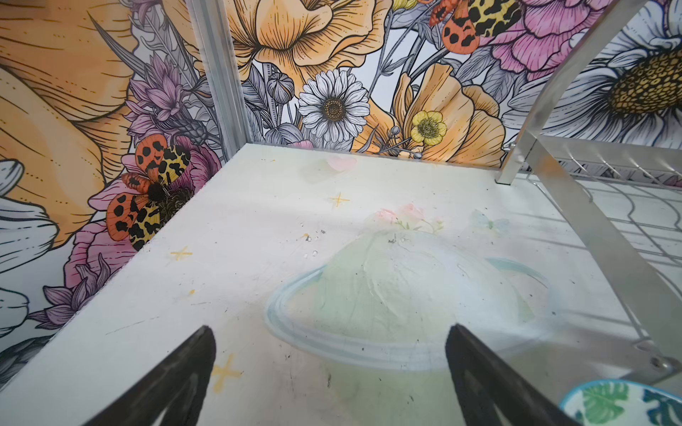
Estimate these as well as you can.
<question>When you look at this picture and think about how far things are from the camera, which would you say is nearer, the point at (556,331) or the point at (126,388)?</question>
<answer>The nearer one is the point at (126,388).</answer>
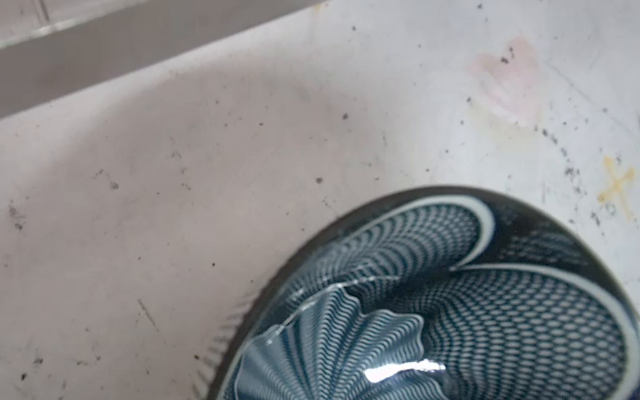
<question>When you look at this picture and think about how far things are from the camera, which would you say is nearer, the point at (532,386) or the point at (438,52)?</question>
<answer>The nearer one is the point at (532,386).</answer>
